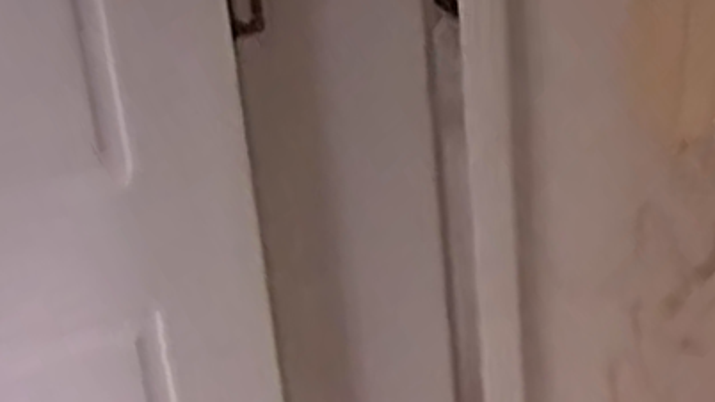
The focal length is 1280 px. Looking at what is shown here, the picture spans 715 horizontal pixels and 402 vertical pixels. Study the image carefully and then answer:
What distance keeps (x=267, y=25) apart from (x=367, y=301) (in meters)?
0.466

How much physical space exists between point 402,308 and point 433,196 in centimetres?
17.8

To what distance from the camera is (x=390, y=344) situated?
1763 millimetres

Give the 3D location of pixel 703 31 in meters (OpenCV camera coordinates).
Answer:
(0.119, -0.059, 0.442)

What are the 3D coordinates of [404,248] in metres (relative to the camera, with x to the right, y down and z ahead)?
(0.062, 0.062, 1.701)

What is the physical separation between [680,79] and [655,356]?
0.468ft

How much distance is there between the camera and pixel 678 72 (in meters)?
0.461

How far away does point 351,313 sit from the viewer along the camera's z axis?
1.740m

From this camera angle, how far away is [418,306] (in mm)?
1739

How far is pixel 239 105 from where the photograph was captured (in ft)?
4.946

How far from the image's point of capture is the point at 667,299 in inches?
20.78

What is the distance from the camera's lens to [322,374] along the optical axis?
1773 millimetres

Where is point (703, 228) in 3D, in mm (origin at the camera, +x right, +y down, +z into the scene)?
(132, 10, 490)

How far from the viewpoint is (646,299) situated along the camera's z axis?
0.546 metres

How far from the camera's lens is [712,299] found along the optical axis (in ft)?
1.640
